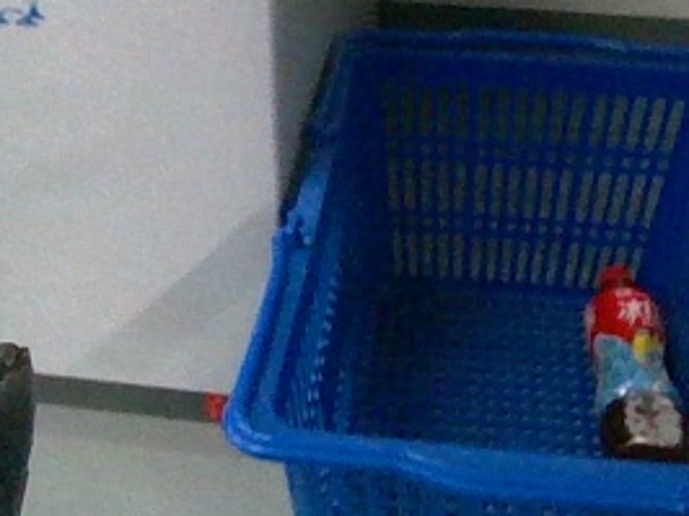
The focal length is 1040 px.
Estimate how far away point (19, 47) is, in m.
0.632
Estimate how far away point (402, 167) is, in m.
0.903
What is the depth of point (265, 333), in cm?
57.5
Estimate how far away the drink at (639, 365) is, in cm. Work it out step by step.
Physical size ~ 5.5 cm
Edge pixels: (594, 377), (665, 359)
Size in pixels = sqrt((665 - 594)**2 + (377 - 359)**2) = 73 px
Depth = focal length * physical size / size in pixels = 1040 * 5.5 / 73 = 78.4 cm
